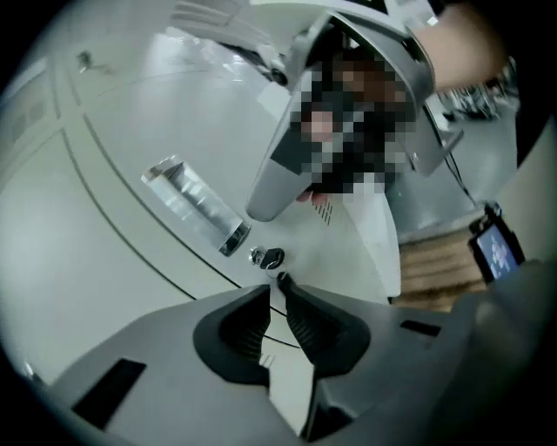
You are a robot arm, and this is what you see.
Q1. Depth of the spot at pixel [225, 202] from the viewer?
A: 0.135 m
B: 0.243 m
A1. A

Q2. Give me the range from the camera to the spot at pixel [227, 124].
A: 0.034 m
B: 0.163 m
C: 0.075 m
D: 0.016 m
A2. B

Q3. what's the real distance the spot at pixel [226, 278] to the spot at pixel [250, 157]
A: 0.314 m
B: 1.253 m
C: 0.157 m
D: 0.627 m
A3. C

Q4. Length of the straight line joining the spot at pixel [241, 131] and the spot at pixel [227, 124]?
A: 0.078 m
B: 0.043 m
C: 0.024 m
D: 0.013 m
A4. C

